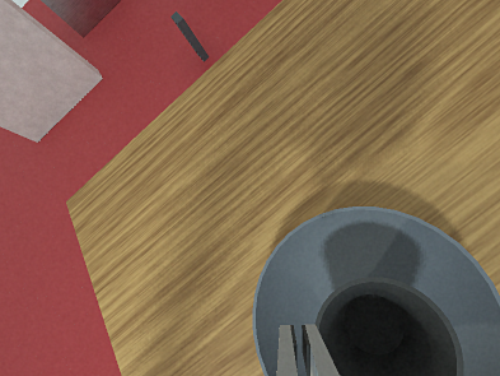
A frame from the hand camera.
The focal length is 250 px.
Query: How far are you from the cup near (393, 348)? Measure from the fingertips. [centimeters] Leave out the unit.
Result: 15.7
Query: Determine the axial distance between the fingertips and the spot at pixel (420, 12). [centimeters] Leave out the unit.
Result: 21.2
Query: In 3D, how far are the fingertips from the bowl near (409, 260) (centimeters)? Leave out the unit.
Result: 16.1
